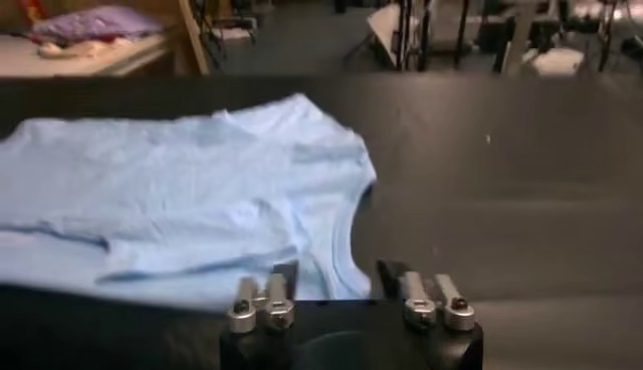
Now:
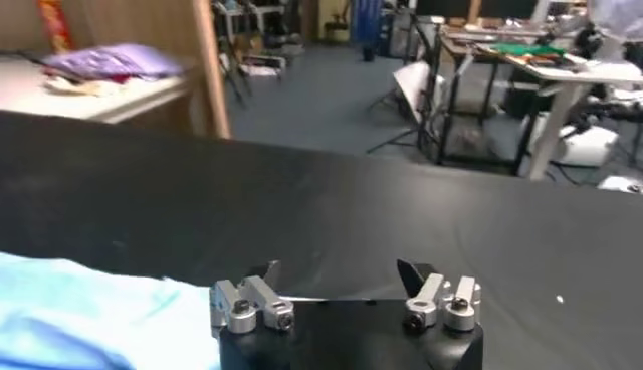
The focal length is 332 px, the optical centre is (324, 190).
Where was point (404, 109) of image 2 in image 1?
[381, 56]
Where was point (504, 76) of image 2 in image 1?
[477, 11]
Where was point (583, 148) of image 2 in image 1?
[551, 72]
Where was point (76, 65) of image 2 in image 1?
[63, 29]
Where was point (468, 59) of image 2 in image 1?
out of view
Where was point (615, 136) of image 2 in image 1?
[582, 56]
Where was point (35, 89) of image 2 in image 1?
[28, 58]
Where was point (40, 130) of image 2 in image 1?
[52, 86]
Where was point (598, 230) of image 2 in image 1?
[525, 99]
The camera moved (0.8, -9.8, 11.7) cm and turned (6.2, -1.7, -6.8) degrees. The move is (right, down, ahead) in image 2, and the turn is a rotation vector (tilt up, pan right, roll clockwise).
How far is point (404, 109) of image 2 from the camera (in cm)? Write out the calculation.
Same point in image 1: (381, 56)
Lens distortion: small
Corrected for the turn = (381, 56) rotated by (-6.2, 1.7, 6.8) degrees = (402, 103)
Parallax in y = 103 − 109 = -6 px, too small to triangulate
Estimated depth ≈ 326.3 cm
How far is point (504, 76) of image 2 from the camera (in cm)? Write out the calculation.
Same point in image 1: (477, 11)
Lens distortion: small
Corrected for the turn = (477, 11) rotated by (-6.2, 1.7, 6.8) degrees = (499, 72)
Parallax in x = 499 − 504 = -5 px, too small to triangulate
Estimated depth ≈ 341.8 cm
